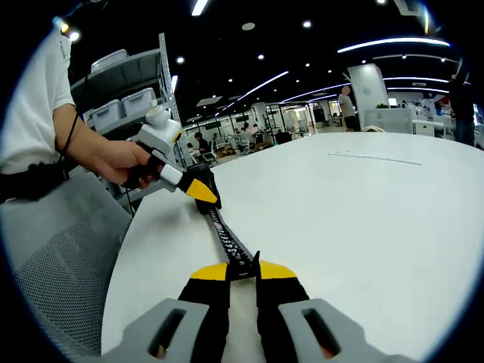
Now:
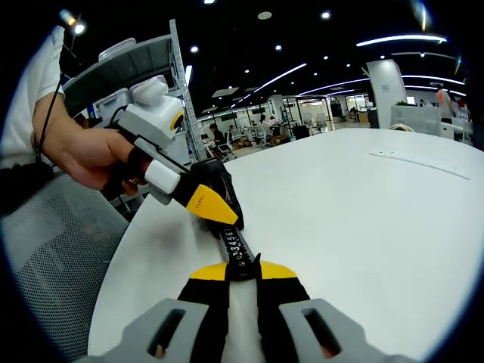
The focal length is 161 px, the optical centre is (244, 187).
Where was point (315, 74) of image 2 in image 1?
[297, 81]
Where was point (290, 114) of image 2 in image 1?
[273, 121]
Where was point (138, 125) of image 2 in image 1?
[153, 140]
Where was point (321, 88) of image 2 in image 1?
[303, 95]
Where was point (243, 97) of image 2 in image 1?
[226, 106]
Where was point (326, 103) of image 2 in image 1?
[309, 109]
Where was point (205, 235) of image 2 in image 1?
[196, 214]
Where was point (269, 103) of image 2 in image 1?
[252, 111]
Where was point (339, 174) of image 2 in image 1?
[296, 171]
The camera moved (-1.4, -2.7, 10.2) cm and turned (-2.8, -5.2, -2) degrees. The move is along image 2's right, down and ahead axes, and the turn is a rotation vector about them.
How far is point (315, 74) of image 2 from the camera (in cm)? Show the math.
Same point in image 1: (297, 81)
Lens distortion: too large to triangulate
Depth ≈ 424.5 cm
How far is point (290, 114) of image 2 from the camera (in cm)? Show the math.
Same point in image 1: (273, 121)
Lens distortion: too large to triangulate
Depth ≈ 507.2 cm
